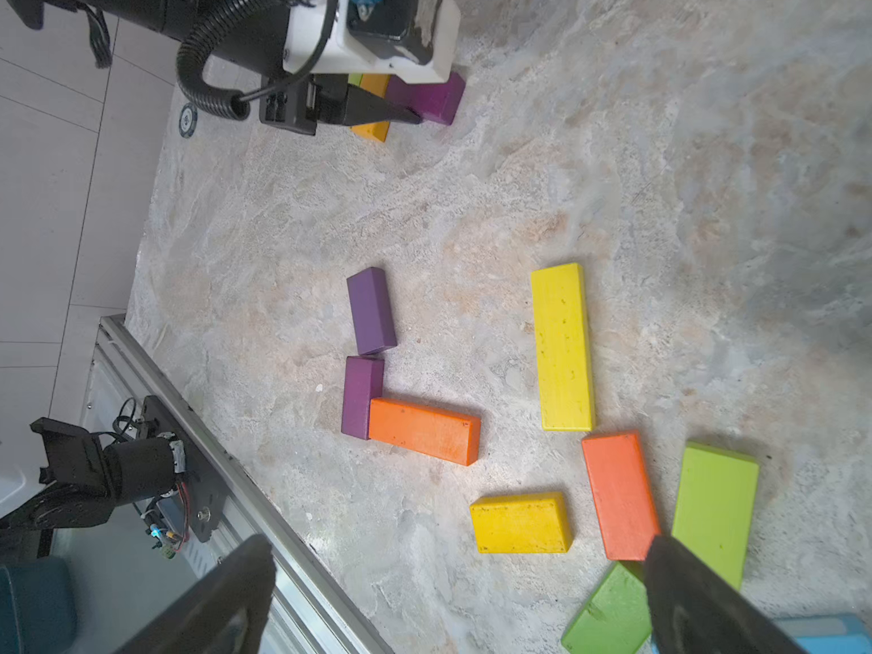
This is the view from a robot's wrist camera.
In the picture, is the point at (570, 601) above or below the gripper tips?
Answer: below
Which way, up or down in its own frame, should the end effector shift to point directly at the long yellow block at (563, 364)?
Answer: down
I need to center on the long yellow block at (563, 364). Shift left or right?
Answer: right
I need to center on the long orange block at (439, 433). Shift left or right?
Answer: left
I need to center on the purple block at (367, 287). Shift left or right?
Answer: left
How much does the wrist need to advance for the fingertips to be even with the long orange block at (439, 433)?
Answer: approximately 5.8 inches
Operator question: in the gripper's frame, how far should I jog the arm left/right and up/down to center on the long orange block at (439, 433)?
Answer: left 0.6 inches, then down 3.5 inches
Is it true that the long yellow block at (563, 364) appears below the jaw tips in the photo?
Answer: no
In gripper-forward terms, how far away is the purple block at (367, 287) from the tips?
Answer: approximately 8.9 inches
